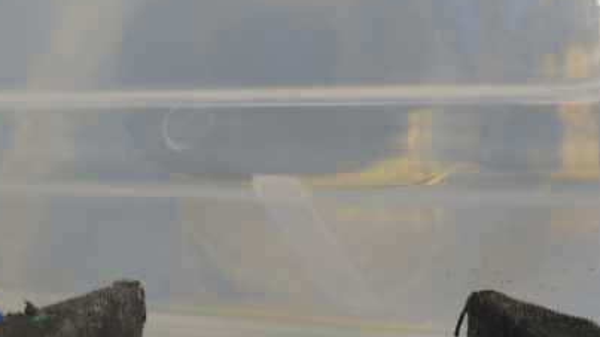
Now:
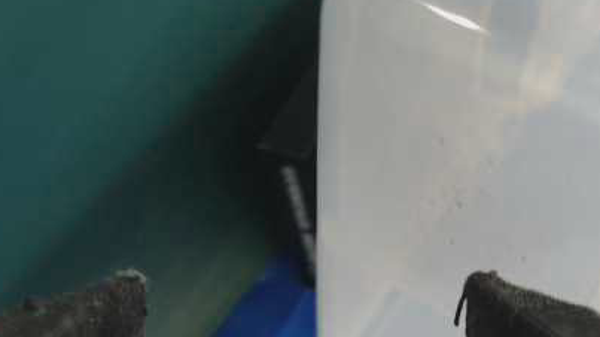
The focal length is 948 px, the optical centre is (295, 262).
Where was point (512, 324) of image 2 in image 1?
on the gripper
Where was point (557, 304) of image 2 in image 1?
on the gripper
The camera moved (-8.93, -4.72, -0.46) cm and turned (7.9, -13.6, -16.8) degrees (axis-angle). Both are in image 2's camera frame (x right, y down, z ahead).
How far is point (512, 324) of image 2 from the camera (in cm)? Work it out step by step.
In image 1: it moves with the camera, so can't triangulate
Depth by eye ≈ 13.9 cm
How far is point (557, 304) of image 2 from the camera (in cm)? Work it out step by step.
In image 1: it moves with the camera, so can't triangulate
Depth by eye ≈ 14.1 cm
